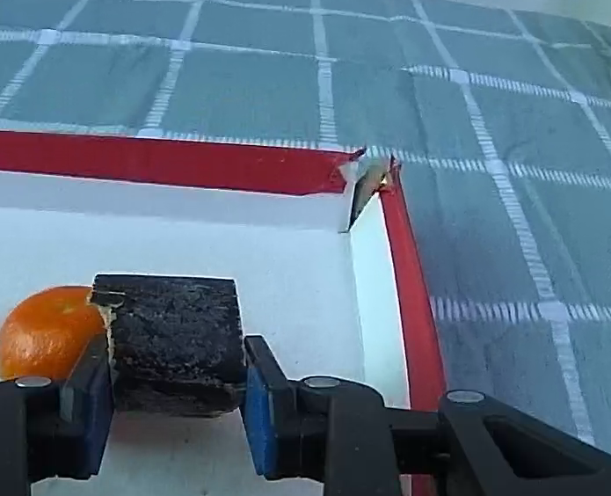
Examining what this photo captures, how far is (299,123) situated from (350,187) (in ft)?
0.313

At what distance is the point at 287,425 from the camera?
0.098 meters

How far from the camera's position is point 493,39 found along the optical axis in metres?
0.491

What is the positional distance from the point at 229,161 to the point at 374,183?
0.190 feet

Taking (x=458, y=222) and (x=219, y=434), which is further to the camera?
(x=458, y=222)

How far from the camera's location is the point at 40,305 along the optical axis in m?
0.177

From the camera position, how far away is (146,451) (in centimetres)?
18.5

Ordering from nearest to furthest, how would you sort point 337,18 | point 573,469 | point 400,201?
point 573,469 < point 400,201 < point 337,18

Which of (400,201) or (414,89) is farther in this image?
(414,89)

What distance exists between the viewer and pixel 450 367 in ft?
0.752

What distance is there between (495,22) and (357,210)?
0.343m

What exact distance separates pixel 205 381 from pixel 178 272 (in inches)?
4.71

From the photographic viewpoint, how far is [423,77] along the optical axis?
1.339 feet

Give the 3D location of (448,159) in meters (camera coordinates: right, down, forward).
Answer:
(0.076, -0.045, 0.338)

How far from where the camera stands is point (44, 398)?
9.2 cm

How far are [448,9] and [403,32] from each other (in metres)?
0.096

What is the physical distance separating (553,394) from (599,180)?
0.166 meters

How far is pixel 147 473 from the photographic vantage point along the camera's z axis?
0.179 metres

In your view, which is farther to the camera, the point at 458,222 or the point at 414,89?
the point at 414,89

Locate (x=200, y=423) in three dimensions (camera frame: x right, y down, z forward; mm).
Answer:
(-31, 54, 195)

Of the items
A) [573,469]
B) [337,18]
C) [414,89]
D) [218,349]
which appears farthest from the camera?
[337,18]

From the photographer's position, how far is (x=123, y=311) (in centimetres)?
13.0

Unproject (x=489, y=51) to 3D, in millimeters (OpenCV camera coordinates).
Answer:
(143, -143, 468)
